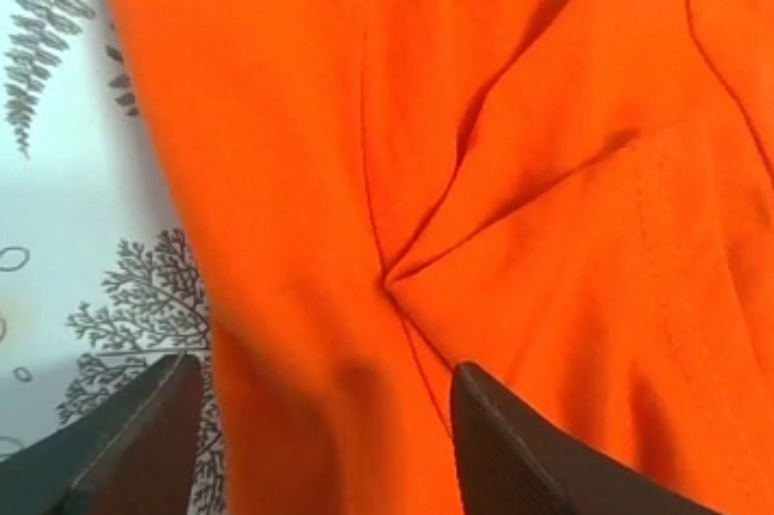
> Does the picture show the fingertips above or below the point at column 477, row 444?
The fingertips appear above the point at column 477, row 444 in the picture.
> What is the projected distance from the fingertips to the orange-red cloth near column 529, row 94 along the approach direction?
It's 6.6 cm.
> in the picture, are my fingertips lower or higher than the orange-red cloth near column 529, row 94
In the picture, the fingertips appear lower than the orange-red cloth near column 529, row 94.
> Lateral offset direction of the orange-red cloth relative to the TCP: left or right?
From what I can see, right.
